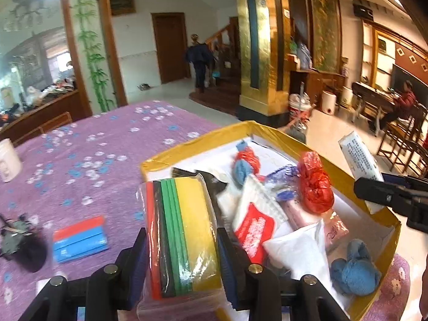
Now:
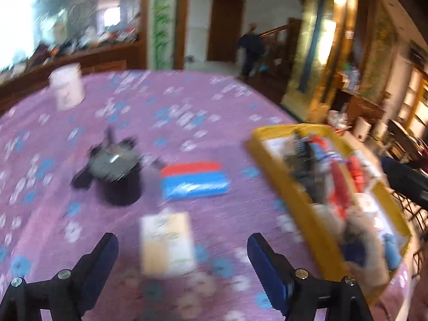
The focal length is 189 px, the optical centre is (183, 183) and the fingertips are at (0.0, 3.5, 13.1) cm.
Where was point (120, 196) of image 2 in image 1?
[29, 265]
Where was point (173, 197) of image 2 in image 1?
[63, 259]
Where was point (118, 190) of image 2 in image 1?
[26, 260]
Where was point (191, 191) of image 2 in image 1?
[73, 252]
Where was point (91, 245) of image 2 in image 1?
[17, 306]
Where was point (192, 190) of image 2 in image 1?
[74, 251]
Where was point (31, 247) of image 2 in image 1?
out of view
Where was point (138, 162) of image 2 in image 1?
[26, 234]
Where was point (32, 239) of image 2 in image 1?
out of view
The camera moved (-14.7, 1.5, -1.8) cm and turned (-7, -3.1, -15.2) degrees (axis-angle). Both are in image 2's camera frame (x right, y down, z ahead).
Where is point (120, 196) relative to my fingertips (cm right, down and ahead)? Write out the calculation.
Match in image 1: (29, 265)
Lens distortion: too large to triangulate
Depth ~ 20.1 cm
Right of the camera ~ -6.9 cm
Down from the camera ~ 1.4 cm
Offset = (right, down, depth) - fingertips = (-6.9, 1.4, 20.1) - (0.0, 3.5, 13.1) = (-6.9, -2.1, 7.0) cm
Between the fingers? no
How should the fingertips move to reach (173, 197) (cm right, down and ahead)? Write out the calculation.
Match in image 1: (63, 259)
Lens distortion: too large to triangulate
Depth ~ 21.9 cm
Right of the camera = (x - centre x) * depth / focal length = (173 - 183) * 21.9 / 189 = -1.2 cm
Down from the camera = (y - centre y) * depth / focal length = (197 - 183) * 21.9 / 189 = 1.6 cm
Offset = (right, down, depth) - fingertips = (-1.2, 1.6, 21.9) - (0.0, 3.5, 13.1) = (-1.2, -1.9, 8.8) cm
Between the fingers? no
